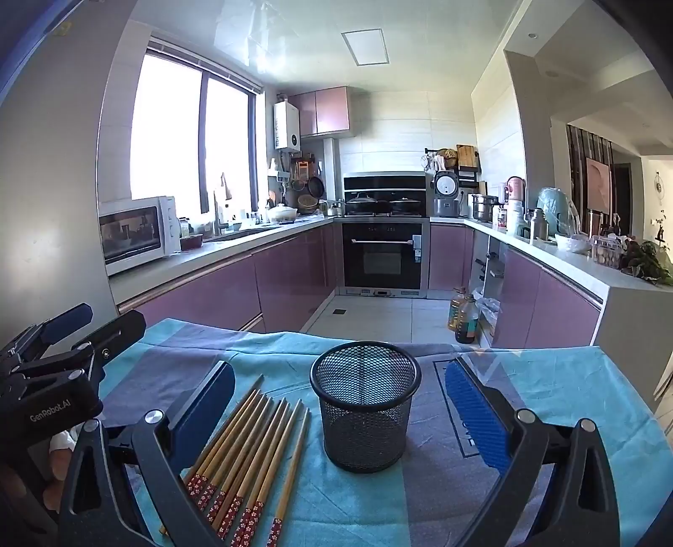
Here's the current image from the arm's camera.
> Which of the spot at pixel (405, 147) or the spot at pixel (290, 241) is the shorter distance from the camera?
A) the spot at pixel (405, 147)
B) the spot at pixel (290, 241)
B) the spot at pixel (290, 241)
> For the log: distance between the spot at pixel (181, 196) and the spot at pixel (292, 329)?
A) 3 feet
B) 4 feet
C) 2 feet
D) 6 feet
B) 4 feet
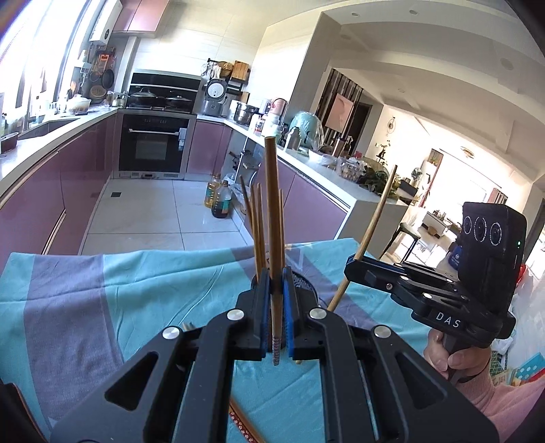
> Which of the spot at pixel (199, 306) or the spot at pixel (199, 77) is the shorter distance from the camera?
A) the spot at pixel (199, 77)
B) the spot at pixel (199, 306)
B) the spot at pixel (199, 306)
> For the log: distance between the spot at pixel (199, 77) and the spot at pixel (312, 91)?
A) 3 feet
B) 5 feet
B) 5 feet
